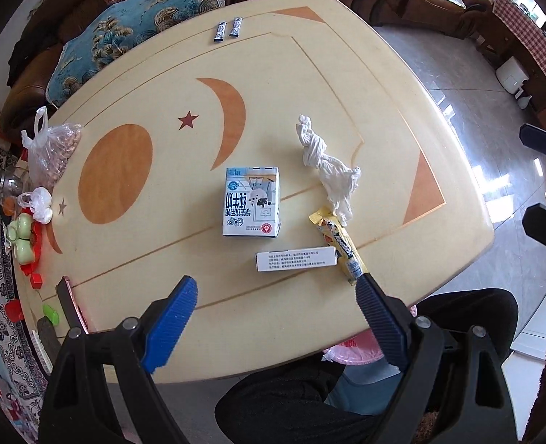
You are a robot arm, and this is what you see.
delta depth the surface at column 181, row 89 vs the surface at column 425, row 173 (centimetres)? 4.7 centimetres
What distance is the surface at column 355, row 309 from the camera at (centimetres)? 27.8 centimetres
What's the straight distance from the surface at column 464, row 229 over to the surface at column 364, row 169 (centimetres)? 21.7 centimetres
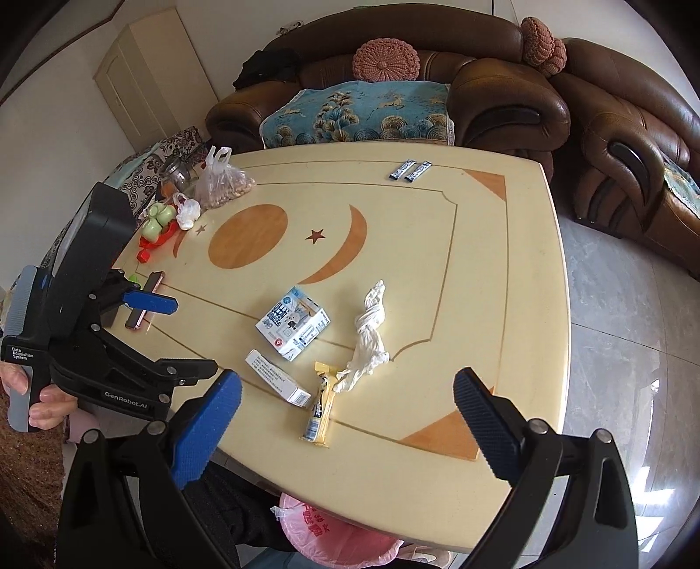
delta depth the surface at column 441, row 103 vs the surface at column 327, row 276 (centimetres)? 39.9 centimetres
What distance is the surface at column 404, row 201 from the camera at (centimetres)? 49.9 centimetres
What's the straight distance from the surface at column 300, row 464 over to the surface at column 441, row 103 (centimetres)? 122.3 centimetres
